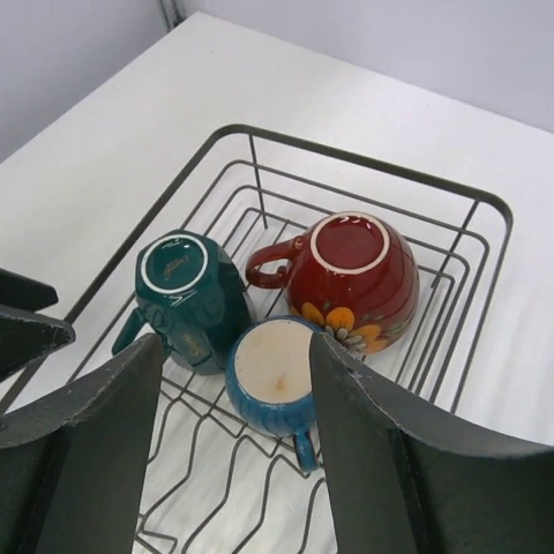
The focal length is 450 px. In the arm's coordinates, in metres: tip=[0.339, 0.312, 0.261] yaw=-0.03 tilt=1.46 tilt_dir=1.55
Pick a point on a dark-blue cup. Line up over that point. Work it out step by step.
Dark-blue cup: at (267, 369)
Where the gripper would land: (286, 479)
Gap right in the image ~ -0.005 m
Gap up in the image ~ 0.055 m
Image right, in the arm's axes = (cos(yaw), sin(yaw)) = (cos(-0.03), sin(-0.03)) = (1.000, -0.030)
Image up, in the arm's axes = (-sin(yaw), cos(yaw)) = (0.030, 1.000)
Move = gap right * image right + gap up * image up = -0.005 * (1.000, -0.030) + 0.055 * (0.030, 1.000) = (-0.003, 0.055) m
Goal = tip + move = (0.339, 0.312) + (-0.003, 0.055) = (0.336, 0.367) m
Distance to move = sqrt((-0.003)**2 + 0.055**2) = 0.055 m
Lined up already (within 0.02 m)? 0.055 >= 0.02, so no
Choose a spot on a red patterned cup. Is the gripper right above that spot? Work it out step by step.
Red patterned cup: at (350, 279)
Where the gripper would land: (286, 479)
Gap right in the image ~ 0.058 m
Gap up in the image ~ 0.111 m
Image right, in the arm's axes = (cos(yaw), sin(yaw)) = (cos(-0.03), sin(-0.03)) = (1.000, -0.030)
Image up, in the arm's axes = (-sin(yaw), cos(yaw)) = (0.030, 1.000)
Move = gap right * image right + gap up * image up = 0.058 * (1.000, -0.030) + 0.111 * (0.030, 1.000) = (0.061, 0.109) m
Goal = tip + move = (0.339, 0.312) + (0.061, 0.109) = (0.400, 0.421) m
Distance to move = sqrt(0.061**2 + 0.109**2) = 0.125 m
Lined up (within 0.02 m)? 0.125 >= 0.02, so no
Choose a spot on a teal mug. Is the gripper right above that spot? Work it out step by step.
Teal mug: at (193, 300)
Where the gripper would land: (286, 479)
Gap right in the image ~ -0.048 m
Gap up in the image ~ 0.091 m
Image right, in the arm's axes = (cos(yaw), sin(yaw)) = (cos(-0.03), sin(-0.03)) = (1.000, -0.030)
Image up, in the arm's axes = (-sin(yaw), cos(yaw)) = (0.030, 1.000)
Move = gap right * image right + gap up * image up = -0.048 * (1.000, -0.030) + 0.091 * (0.030, 1.000) = (-0.045, 0.092) m
Goal = tip + move = (0.339, 0.312) + (-0.045, 0.092) = (0.294, 0.404) m
Distance to move = sqrt((-0.045)**2 + 0.092**2) = 0.102 m
Lined up (within 0.02 m)? 0.102 >= 0.02, so no
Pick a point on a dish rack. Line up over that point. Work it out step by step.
Dish rack: at (226, 489)
Where the gripper would land: (286, 479)
Gap right in the image ~ -0.047 m
Gap up in the image ~ -0.005 m
Image right, in the arm's axes = (cos(yaw), sin(yaw)) = (cos(-0.03), sin(-0.03)) = (1.000, -0.030)
Image up, in the arm's axes = (-sin(yaw), cos(yaw)) = (0.030, 1.000)
Move = gap right * image right + gap up * image up = -0.047 * (1.000, -0.030) + (-0.005) * (0.030, 1.000) = (-0.047, -0.004) m
Goal = tip + move = (0.339, 0.312) + (-0.047, -0.004) = (0.292, 0.308) m
Distance to move = sqrt((-0.047)**2 + (-0.004)**2) = 0.047 m
Lined up already (within 0.02 m)? 0.047 >= 0.02, so no
